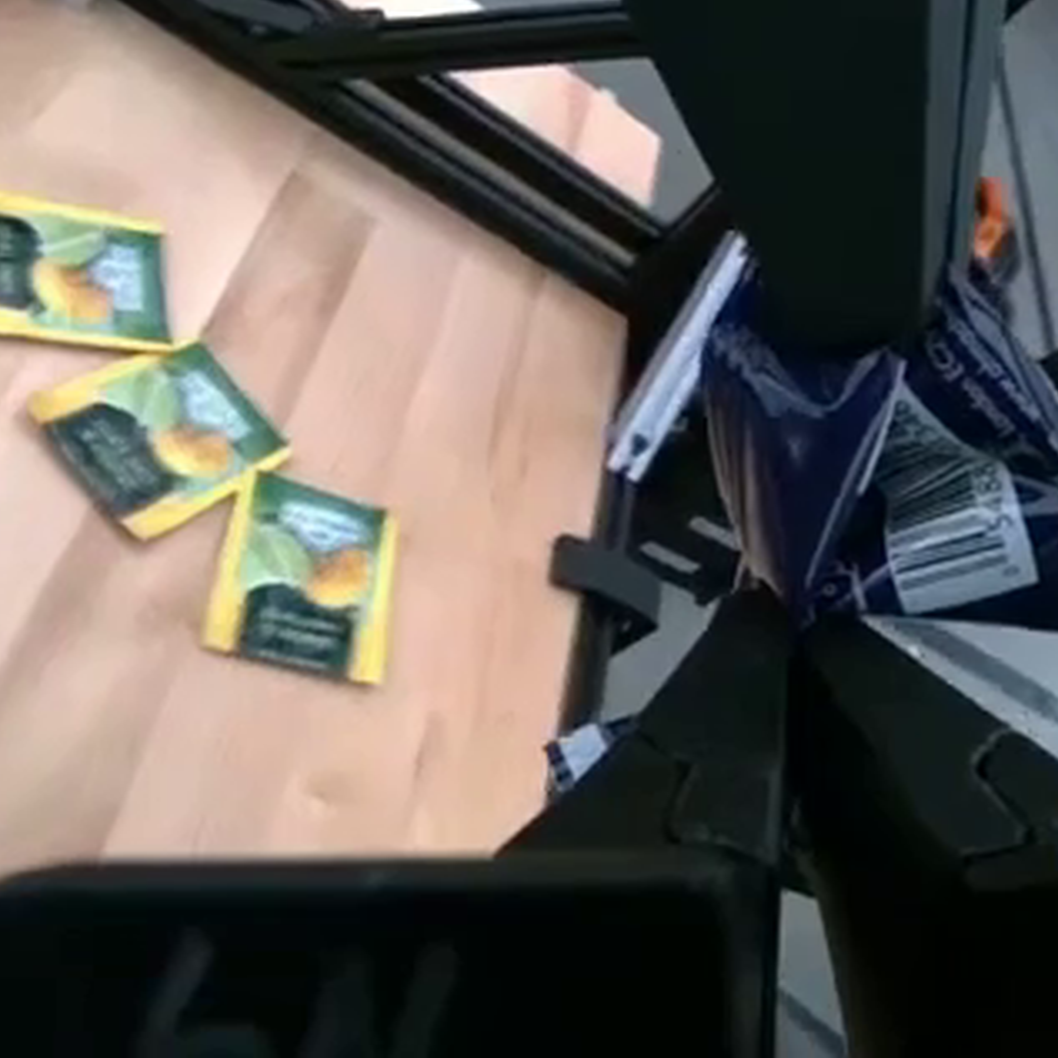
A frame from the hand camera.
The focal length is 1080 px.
If you cut the picture in two and binned the half without the dark blue tea packet seen at (989, 522), which half, right or left, did you bin? Answer in JSON.
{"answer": "left"}
With a depth crop keeping only points farther than some threshold, which of the dark blue tea packet seen at (989, 522) or the yellow packet seen at (158, 435) could be kept while the other is removed? Answer in JSON.
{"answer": "the yellow packet"}
Flicking between left and right images of a stereo camera here, which would appear to jump more: the dark blue tea packet seen at (989, 522) or the yellow packet seen at (158, 435)? Answer in JSON.
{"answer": "the dark blue tea packet"}
When the yellow packet seen at (158, 435) is dragged toward the photo's centre, which side of it leads, left or right? Answer in JSON.
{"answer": "right"}
If we want the yellow packet seen at (158, 435) and the dark blue tea packet seen at (989, 522) less likely to touch, which way should the dark blue tea packet seen at (989, 522) be nudged sideways in the picture, right or left? Answer in JSON.
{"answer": "right"}
